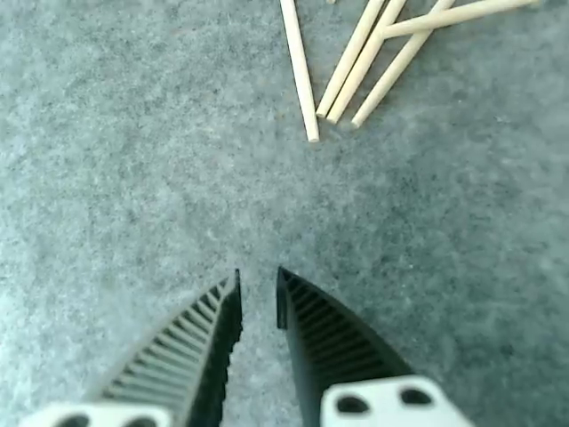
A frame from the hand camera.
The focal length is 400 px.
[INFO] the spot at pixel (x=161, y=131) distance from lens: 14.8 cm
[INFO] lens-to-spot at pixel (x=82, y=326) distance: 14.3 cm
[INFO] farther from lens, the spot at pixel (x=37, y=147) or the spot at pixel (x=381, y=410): The spot at pixel (x=37, y=147)
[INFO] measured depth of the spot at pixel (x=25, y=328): 14.7 cm
